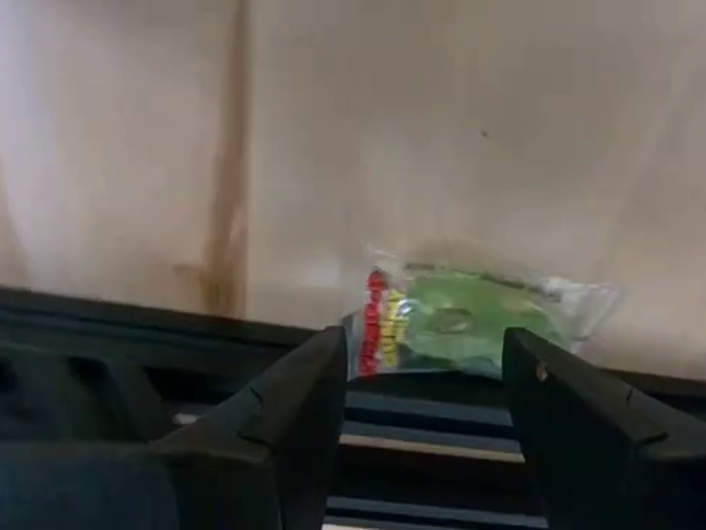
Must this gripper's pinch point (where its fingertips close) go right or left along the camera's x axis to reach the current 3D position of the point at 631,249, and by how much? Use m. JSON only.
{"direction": "right", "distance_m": 0.055}

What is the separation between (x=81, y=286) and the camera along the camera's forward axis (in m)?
0.138

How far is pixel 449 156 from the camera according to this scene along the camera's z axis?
10.7 centimetres

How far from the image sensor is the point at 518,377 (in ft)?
0.304

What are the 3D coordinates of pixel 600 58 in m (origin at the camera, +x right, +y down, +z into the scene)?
(0.050, -0.042, 0.092)

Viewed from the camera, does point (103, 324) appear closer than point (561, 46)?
No

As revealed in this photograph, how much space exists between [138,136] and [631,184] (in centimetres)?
11.4

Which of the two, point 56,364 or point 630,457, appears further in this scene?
point 56,364

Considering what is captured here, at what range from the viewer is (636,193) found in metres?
0.109

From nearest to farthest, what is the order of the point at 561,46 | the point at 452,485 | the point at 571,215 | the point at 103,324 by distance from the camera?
the point at 561,46 < the point at 571,215 < the point at 103,324 < the point at 452,485

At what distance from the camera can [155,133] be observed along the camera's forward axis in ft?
0.357

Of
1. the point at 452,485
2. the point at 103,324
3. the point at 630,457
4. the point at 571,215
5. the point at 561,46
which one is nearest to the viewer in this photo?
the point at 630,457

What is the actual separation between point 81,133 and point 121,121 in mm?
10

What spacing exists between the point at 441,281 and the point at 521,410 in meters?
0.044

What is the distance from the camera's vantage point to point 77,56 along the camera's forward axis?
0.328 feet

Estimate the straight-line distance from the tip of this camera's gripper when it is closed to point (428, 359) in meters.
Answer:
0.030

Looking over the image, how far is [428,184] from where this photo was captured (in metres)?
0.112

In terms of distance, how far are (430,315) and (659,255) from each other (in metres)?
0.063

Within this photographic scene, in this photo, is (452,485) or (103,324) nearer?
(103,324)

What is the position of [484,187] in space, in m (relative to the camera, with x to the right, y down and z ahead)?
(0.031, -0.018, 0.111)

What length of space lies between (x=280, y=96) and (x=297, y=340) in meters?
0.068

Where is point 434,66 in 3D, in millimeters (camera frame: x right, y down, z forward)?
(17, -40, 96)

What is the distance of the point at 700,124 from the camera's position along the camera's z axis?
98mm

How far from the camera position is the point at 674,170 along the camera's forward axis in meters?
0.105

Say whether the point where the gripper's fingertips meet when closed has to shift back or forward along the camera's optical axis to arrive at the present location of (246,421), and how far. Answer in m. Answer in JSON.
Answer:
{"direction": "back", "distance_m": 0.044}

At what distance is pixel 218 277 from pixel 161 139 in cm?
4.0

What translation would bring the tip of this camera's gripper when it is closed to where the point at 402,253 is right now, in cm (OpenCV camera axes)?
(-0.5, -2.3, 1.6)
